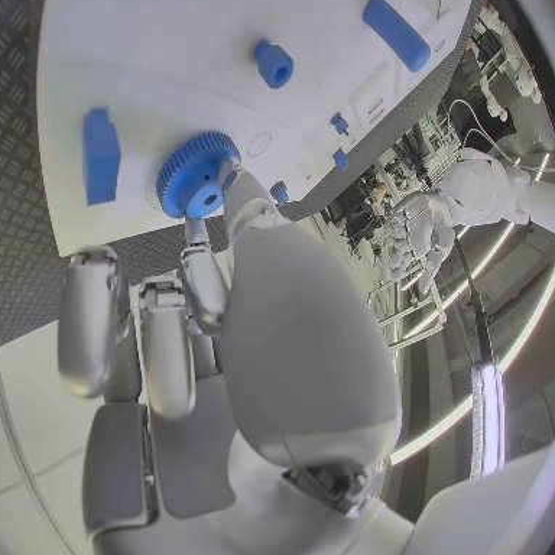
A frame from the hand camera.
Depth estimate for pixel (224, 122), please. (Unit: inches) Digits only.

3.9

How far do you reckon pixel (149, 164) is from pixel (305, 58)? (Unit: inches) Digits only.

4.0

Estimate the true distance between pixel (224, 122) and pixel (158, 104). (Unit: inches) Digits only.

1.8

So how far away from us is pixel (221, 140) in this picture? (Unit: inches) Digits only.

4.0

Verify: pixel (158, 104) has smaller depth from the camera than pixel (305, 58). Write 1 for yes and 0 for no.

1

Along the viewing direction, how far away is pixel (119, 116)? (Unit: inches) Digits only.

2.0

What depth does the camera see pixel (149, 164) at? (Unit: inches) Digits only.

3.4

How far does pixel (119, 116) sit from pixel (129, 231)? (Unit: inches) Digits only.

3.7

